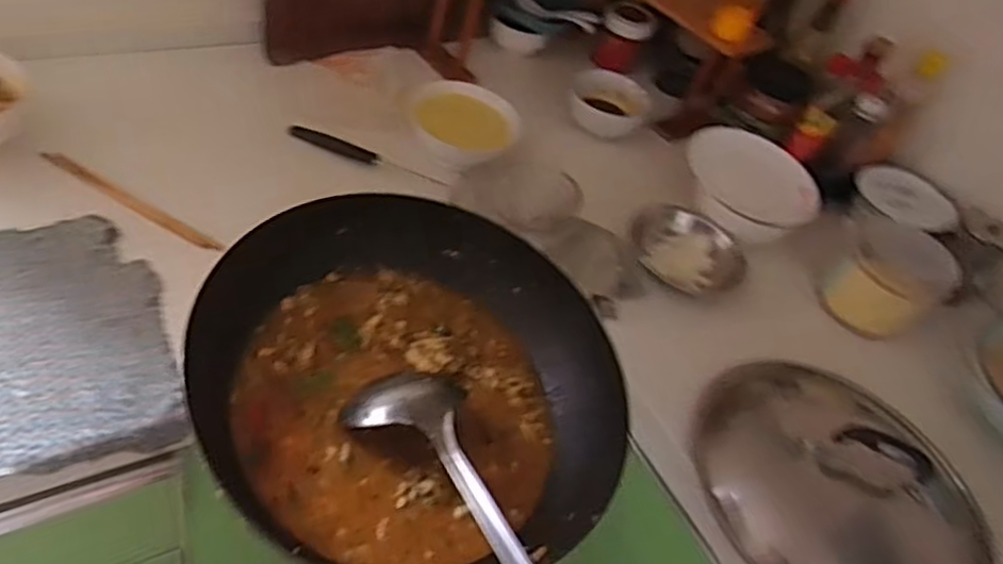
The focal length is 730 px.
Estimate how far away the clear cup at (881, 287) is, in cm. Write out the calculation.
Edges: (926, 233), (857, 335)
Physical size ≈ 15.5 cm
Apparent size = sqrt((926 - 857)^2 + (335 - 233)^2) = 123 px
Depth = focal length * physical size / apparent size = 730 * 15.5 / 123 = 92.0 cm
